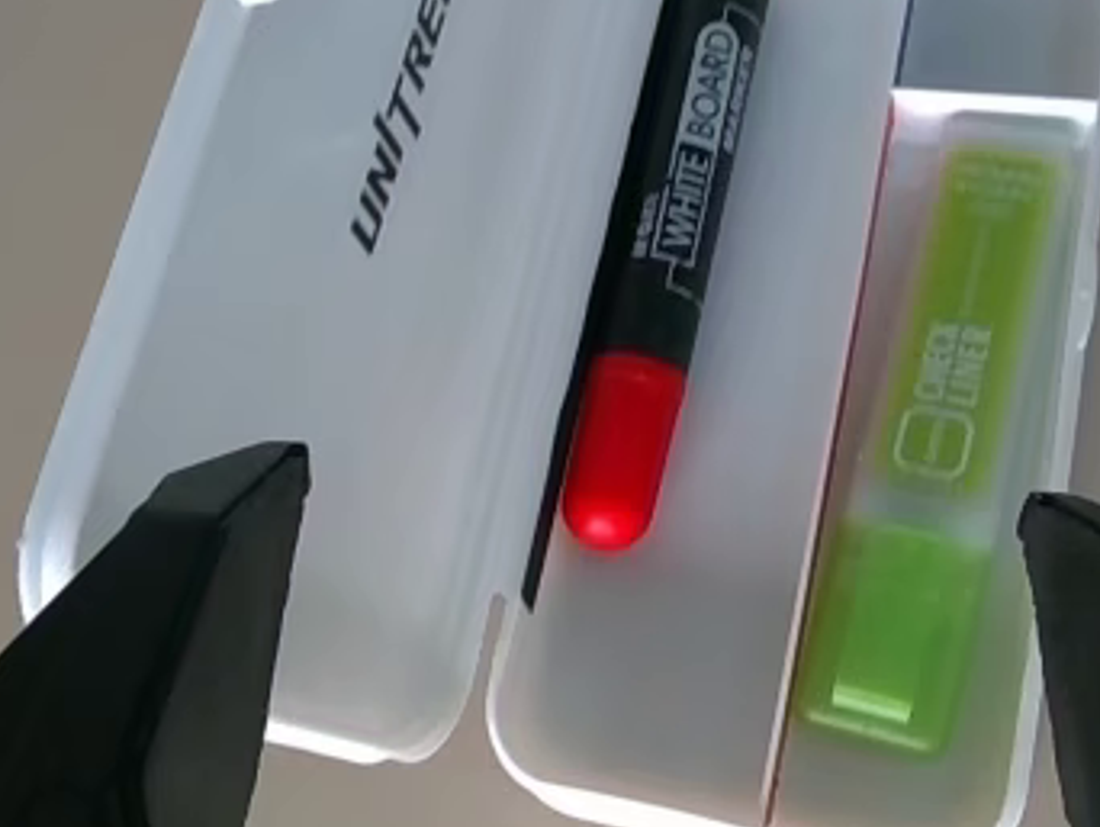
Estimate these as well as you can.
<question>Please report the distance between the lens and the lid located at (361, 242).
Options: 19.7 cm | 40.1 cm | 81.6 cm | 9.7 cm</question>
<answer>19.7 cm</answer>
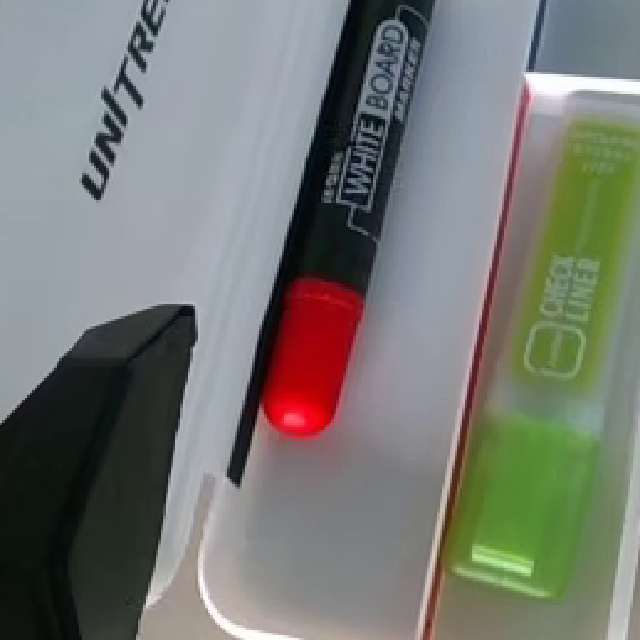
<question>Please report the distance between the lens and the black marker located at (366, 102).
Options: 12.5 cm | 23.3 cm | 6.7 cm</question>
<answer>23.3 cm</answer>
